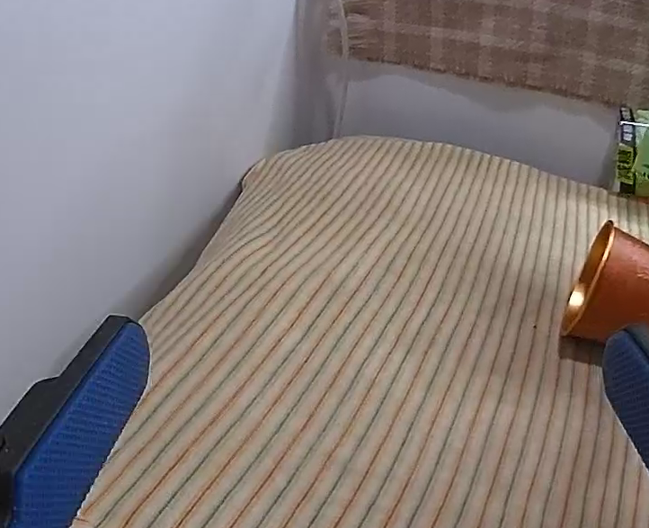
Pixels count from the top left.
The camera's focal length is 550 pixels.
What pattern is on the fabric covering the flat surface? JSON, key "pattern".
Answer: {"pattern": "stripes"}
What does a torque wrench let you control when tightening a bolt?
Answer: The tightening torque applied
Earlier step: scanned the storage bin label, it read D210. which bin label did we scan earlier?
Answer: D210
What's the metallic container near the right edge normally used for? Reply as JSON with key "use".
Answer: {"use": "holding drinks"}
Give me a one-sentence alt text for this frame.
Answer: A gripper with blue pads reaches over a striped cloth surface with a copper-coloured cup on its side at the right.
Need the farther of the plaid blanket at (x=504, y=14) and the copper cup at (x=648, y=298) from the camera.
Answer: the plaid blanket
